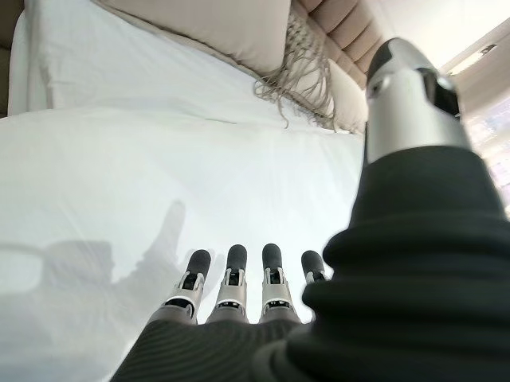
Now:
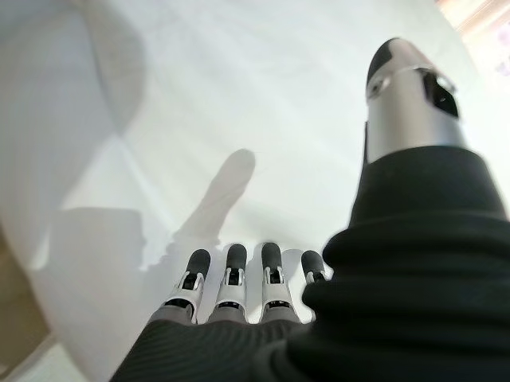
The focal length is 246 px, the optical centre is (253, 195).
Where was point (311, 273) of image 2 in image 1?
on the gripper
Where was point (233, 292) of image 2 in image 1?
moved
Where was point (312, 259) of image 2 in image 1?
on the gripper
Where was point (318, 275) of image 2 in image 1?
on the gripper
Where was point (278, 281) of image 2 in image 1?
on the gripper
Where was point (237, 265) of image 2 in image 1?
on the gripper
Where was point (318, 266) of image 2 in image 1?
on the gripper
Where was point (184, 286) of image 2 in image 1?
on the gripper
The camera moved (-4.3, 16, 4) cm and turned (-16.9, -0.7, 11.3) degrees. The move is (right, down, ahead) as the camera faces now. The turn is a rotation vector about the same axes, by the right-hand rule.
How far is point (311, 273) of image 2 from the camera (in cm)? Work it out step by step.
Match in image 1: it moves with the camera, so can't triangulate
Depth: about 13.0 cm
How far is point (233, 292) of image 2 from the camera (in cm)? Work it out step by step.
Match in image 1: it moved, so can't triangulate
Depth: about 12.3 cm
